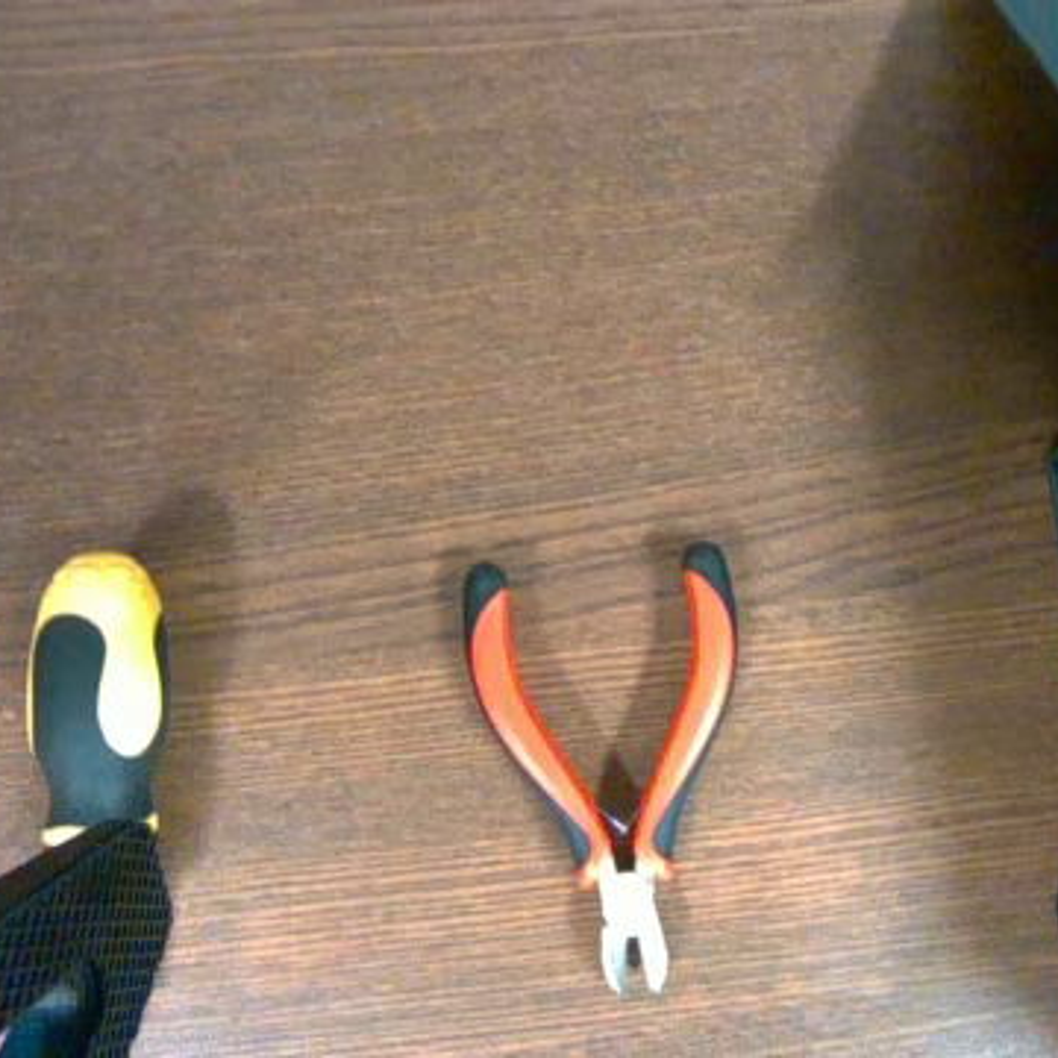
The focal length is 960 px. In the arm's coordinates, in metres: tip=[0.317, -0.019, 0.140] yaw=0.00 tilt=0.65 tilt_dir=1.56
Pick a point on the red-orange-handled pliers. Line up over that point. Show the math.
Red-orange-handled pliers: pixel (595, 833)
Spot straight below the gripper: (611, 779)
Error right in the image ≈ -0.004 m
Error up in the image ≈ -0.012 m
Image right, in the arm's axes = (cos(yaw), sin(yaw)) = (cos(0.00), sin(0.00)) = (1.000, 0.000)
Image up, in the arm's axes = (-sin(yaw), cos(yaw)) = (0.000, 1.000)
Move = error right * image right + error up * image up = -0.004 * (1.000, 0.000) + (-0.012) * (0.000, 1.000) = (-0.004, -0.012) m
Goal = tip + move = (0.317, -0.019) + (-0.004, -0.012) = (0.313, -0.031) m
Length of the move = sqrt((-0.004)^2 + (-0.012)^2) = 0.013 m
Lined up before moving (within 0.02 m)? 0.013 < 0.02, so yes
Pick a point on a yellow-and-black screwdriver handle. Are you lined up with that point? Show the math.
Yellow-and-black screwdriver handle: pixel (98, 645)
Spot straight below the gripper: (611, 779)
Error right in the image ≈ -0.116 m
Error up in the image ≈ 0.031 m
Image right, in the arm's axes = (cos(yaw), sin(yaw)) = (cos(0.00), sin(0.00)) = (1.000, 0.000)
Image up, in the arm's axes = (-sin(yaw), cos(yaw)) = (0.000, 1.000)
Move = error right * image right + error up * image up = -0.116 * (1.000, 0.000) + 0.031 * (0.000, 1.000) = (-0.116, 0.031) m
Goal = tip + move = (0.317, -0.019) + (-0.116, 0.031) = (0.201, 0.012) m
Length of the move = sqrt((-0.116)^2 + 0.031^2) = 0.120 m
Lined up (within 0.02 m)? 0.120 >= 0.02, so no
